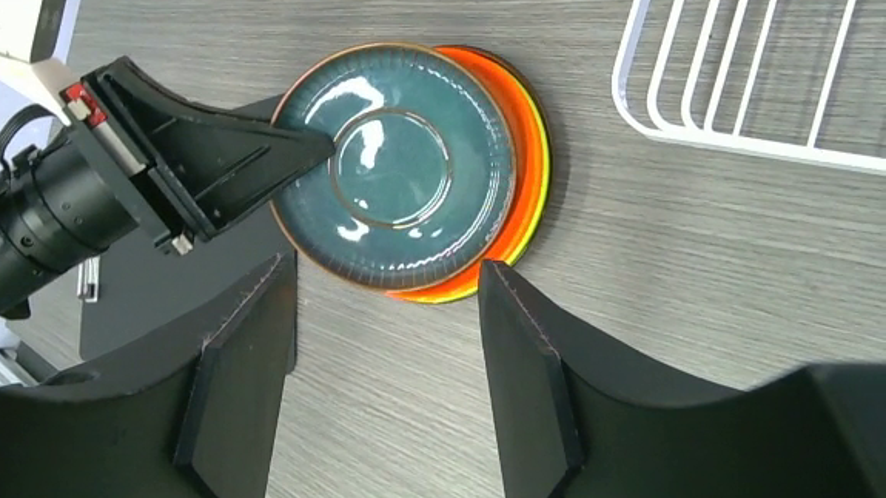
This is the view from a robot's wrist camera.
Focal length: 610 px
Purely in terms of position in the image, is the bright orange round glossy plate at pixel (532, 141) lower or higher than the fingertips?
Higher.

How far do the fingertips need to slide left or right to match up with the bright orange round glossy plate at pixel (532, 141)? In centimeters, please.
8 centimeters to the right.

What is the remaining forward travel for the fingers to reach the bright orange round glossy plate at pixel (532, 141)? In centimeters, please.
15 centimeters.

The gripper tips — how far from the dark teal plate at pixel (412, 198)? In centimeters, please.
18 centimeters.

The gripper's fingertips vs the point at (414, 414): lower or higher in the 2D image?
Higher.

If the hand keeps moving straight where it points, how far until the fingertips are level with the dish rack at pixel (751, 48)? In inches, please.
6 inches.

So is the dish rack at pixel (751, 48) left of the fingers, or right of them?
Right.

